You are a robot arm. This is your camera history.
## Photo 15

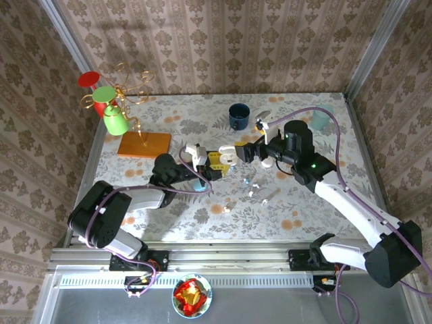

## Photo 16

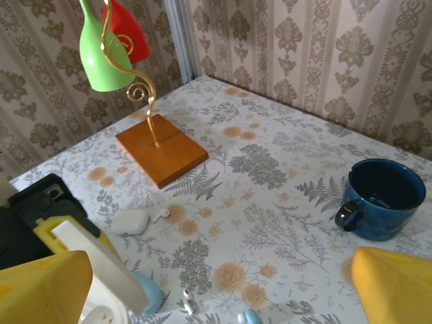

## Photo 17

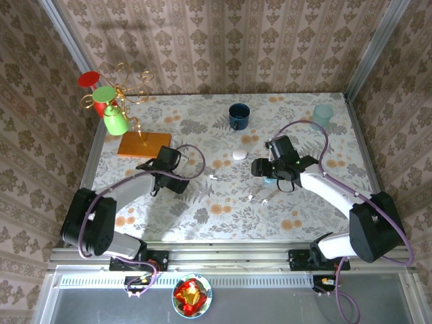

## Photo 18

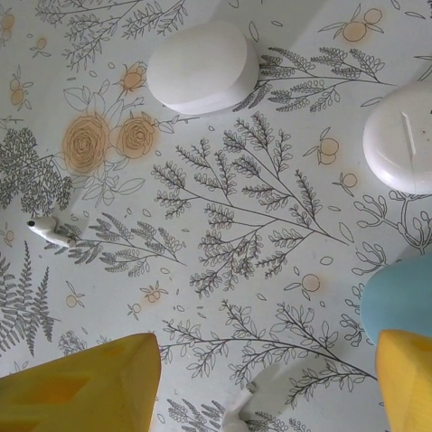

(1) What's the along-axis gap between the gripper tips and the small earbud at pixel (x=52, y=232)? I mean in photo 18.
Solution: The small earbud at pixel (x=52, y=232): 13.7 cm.
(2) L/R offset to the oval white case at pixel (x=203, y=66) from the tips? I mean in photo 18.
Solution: My estimate is 3.1 cm left.
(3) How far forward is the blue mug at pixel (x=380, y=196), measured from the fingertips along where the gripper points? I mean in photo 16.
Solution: I'd say 26.1 cm.
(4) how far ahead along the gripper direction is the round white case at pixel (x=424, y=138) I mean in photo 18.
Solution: About 7.6 cm along the axis.
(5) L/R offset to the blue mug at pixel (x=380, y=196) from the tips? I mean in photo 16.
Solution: Close to 24.5 cm right.
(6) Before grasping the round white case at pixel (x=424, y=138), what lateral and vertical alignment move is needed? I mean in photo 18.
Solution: Translate 6.6 cm right and 3.9 cm up.
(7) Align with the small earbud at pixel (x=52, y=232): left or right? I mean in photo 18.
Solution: The answer is left.
